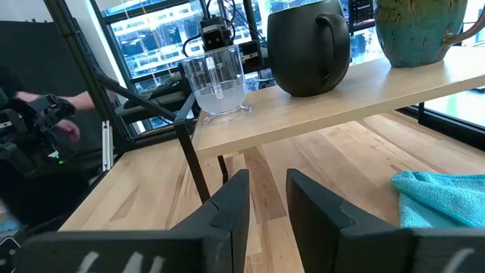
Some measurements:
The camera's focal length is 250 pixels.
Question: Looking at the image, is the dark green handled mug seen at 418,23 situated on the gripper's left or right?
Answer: Right, no doubt.

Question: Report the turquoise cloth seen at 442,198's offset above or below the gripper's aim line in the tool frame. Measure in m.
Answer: The TCP, moving up or down in the tool frame to center on the turquoise cloth seen at 442,198, needs to go 0.103 m down.

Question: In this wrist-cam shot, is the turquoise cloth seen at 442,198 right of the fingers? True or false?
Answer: True.

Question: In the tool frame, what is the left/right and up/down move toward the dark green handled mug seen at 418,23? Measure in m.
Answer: The in-plane displacement from the gripper axis to the dark green handled mug seen at 418,23 amounts to 0.195 m right and 0.080 m up.

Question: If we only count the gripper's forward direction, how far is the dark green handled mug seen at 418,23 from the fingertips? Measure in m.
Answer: The dark green handled mug seen at 418,23 is 0.227 m ahead.

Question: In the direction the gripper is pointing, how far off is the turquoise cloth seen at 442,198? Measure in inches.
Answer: Approximately 5.3 in.

